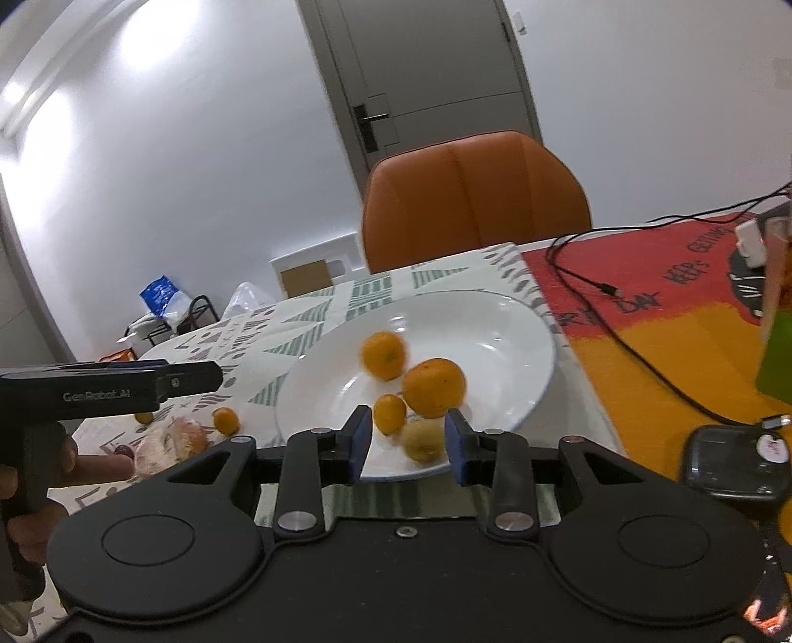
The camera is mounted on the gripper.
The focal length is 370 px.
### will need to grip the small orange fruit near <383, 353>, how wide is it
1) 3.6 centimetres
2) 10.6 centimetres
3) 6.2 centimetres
1) 3.6 centimetres

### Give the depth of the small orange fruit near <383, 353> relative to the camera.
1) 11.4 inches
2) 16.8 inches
1) 11.4 inches

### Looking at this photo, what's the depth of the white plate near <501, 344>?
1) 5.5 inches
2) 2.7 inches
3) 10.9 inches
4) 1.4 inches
3) 10.9 inches

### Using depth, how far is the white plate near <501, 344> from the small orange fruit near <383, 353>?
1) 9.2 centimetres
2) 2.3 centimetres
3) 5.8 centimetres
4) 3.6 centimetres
1) 9.2 centimetres

